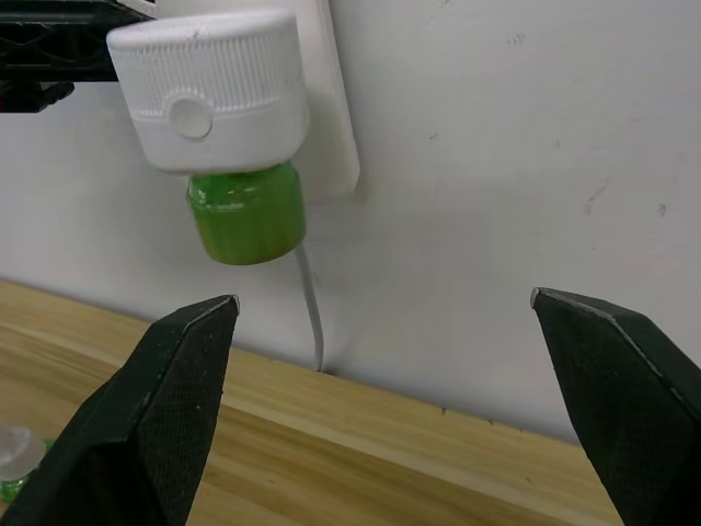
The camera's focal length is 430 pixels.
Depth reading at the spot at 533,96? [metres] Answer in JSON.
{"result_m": 0.178}
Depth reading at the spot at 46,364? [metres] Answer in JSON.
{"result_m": 0.392}
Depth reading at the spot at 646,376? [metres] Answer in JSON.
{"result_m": 0.065}
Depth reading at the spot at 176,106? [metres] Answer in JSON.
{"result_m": 0.123}
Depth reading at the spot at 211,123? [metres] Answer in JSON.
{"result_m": 0.124}
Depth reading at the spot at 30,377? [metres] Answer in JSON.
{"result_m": 0.383}
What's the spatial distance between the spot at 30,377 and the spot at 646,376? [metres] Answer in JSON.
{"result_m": 0.470}
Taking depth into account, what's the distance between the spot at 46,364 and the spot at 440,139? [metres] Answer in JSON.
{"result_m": 0.406}
